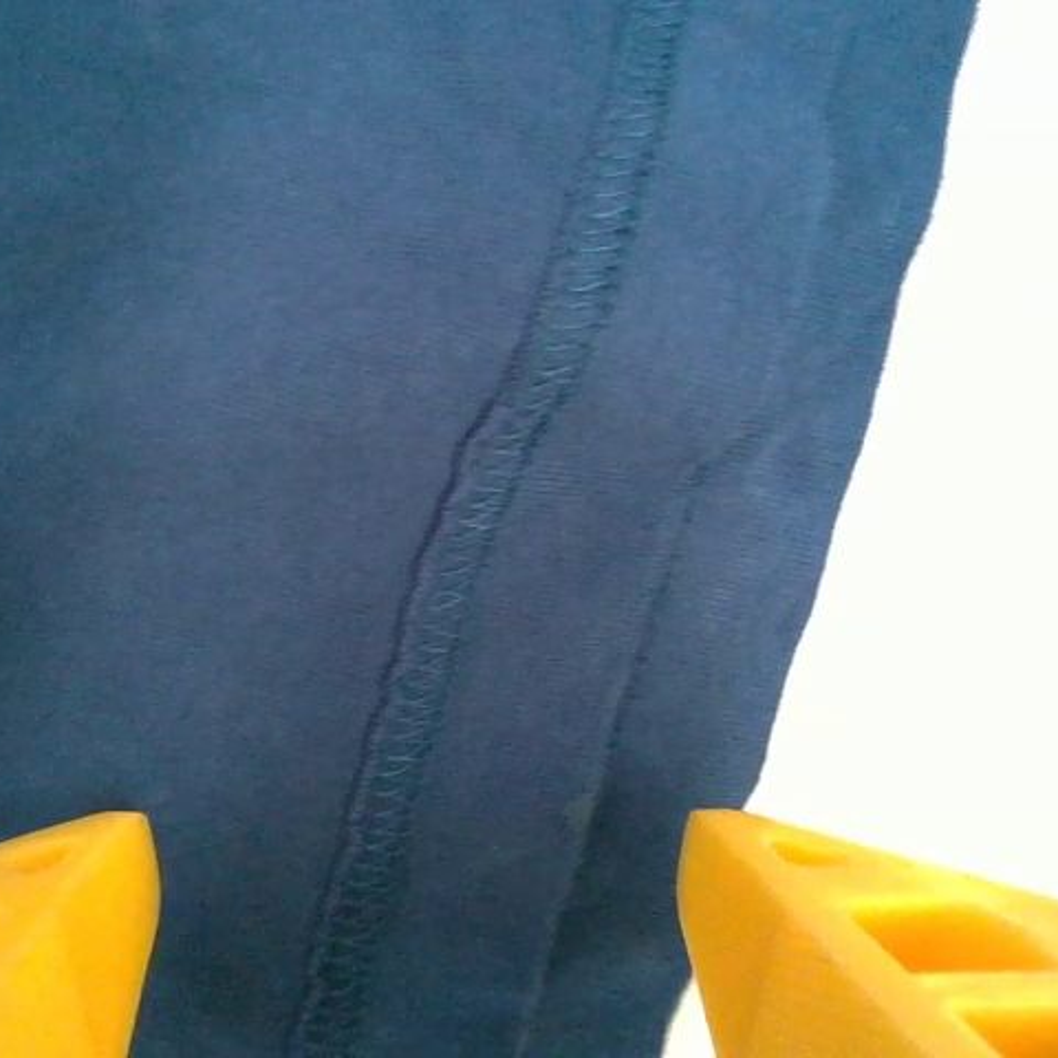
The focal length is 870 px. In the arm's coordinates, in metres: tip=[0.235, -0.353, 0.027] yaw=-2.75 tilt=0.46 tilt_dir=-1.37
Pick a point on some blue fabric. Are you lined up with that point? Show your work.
Blue fabric: pixel (294, 430)
Going straight down, the gripper lands at: (412, 838)
Gap right in the image ~ -0.012 m
Gap up in the image ~ 0.046 m
Image right, in the arm's axes = (cos(yaw), sin(yaw)) = (cos(-2.75), sin(-2.75)) = (-0.924, -0.382)
Image up, in the arm's axes = (-sin(yaw), cos(yaw)) = (0.382, -0.924)
Move = gap right * image right + gap up * image up = -0.012 * (-0.924, -0.382) + 0.046 * (0.382, -0.924) = (0.029, -0.038) m
Target = tip + move = (0.235, -0.353) + (0.029, -0.038) = (0.264, -0.391) m
Length of the move = sqrt(0.029**2 + (-0.038)**2) = 0.048 m
Lined up (within 0.02 m)? 0.048 >= 0.02, so no
